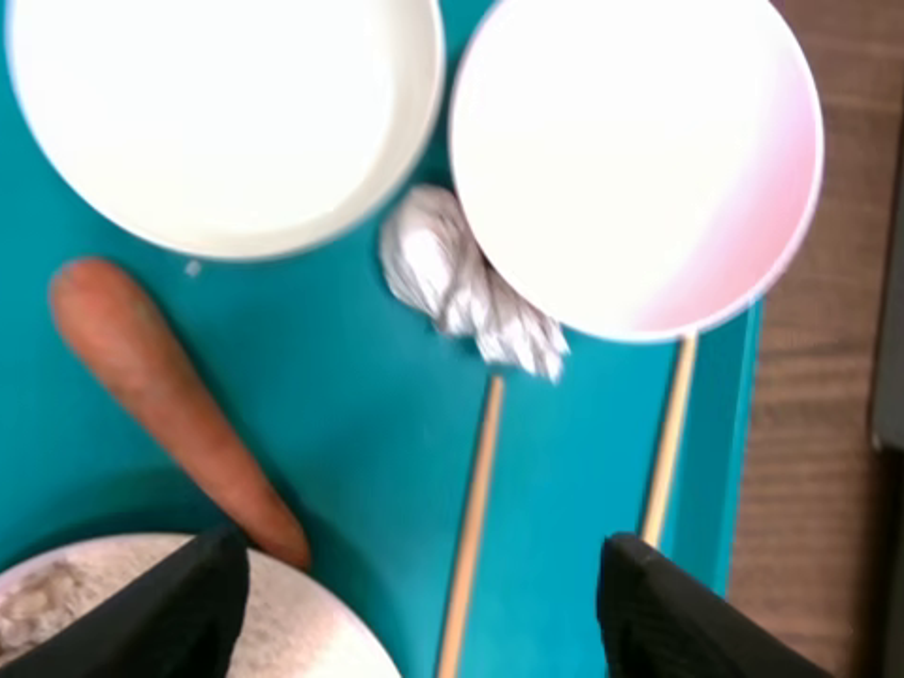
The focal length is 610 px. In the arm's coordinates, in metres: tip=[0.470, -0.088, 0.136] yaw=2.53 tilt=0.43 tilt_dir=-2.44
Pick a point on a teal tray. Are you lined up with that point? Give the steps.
Teal tray: pixel (23, 469)
Going straight down, the gripper lands at: (379, 414)
Offset right in the image ≈ -0.129 m
Offset up in the image ≈ -0.021 m
Image right, in the arm's axes = (cos(yaw), sin(yaw)) = (cos(2.53), sin(2.53)) = (-0.819, 0.574)
Image up, in the arm's axes = (-sin(yaw), cos(yaw)) = (-0.574, -0.819)
Move = offset right × image right + offset up × image up = -0.129 × (-0.819, 0.574) + (-0.021) × (-0.574, -0.819) = (0.118, -0.057) m
Target = tip + move = (0.470, -0.088) + (0.118, -0.057) = (0.588, -0.145) m
Length of the move = √(0.118² + (-0.057)²) = 0.131 m
Lined up (within 0.02 m)? 0.131 ≥ 0.02, so no
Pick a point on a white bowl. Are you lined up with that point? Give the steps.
White bowl: pixel (228, 113)
Going straight down, the gripper lands at: (379, 414)
Offset right in the image ≈ -0.054 m
Offset up in the image ≈ 0.106 m
Image right, in the arm's axes = (cos(yaw), sin(yaw)) = (cos(2.53), sin(2.53)) = (-0.819, 0.574)
Image up, in the arm's axes = (-sin(yaw), cos(yaw)) = (-0.574, -0.819)
Move = offset right × image right + offset up × image up = -0.054 × (-0.819, 0.574) + 0.106 × (-0.574, -0.819) = (-0.017, -0.118) m
Target = tip + move = (0.470, -0.088) + (-0.017, -0.118) = (0.453, -0.206) m
Length of the move = √((-0.017)² + (-0.118)²) = 0.119 m
Lined up (within 0.02 m)? 0.119 ≥ 0.02, so no
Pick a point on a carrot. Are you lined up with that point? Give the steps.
Carrot: pixel (115, 332)
Going straight down, the gripper lands at: (379, 414)
Offset right in the image ≈ -0.086 m
Offset up in the image ≈ 0.031 m
Image right, in the arm's axes = (cos(yaw), sin(yaw)) = (cos(2.53), sin(2.53)) = (-0.819, 0.574)
Image up, in the arm's axes = (-sin(yaw), cos(yaw)) = (-0.574, -0.819)
Move = offset right × image right + offset up × image up = -0.086 × (-0.819, 0.574) + 0.031 × (-0.574, -0.819) = (0.053, -0.075) m
Target = tip + move = (0.470, -0.088) + (0.053, -0.075) = (0.523, -0.163) m
Length of the move = √(0.053² + (-0.075)²) = 0.092 m
Lined up (within 0.02 m)? 0.092 ≥ 0.02, so no
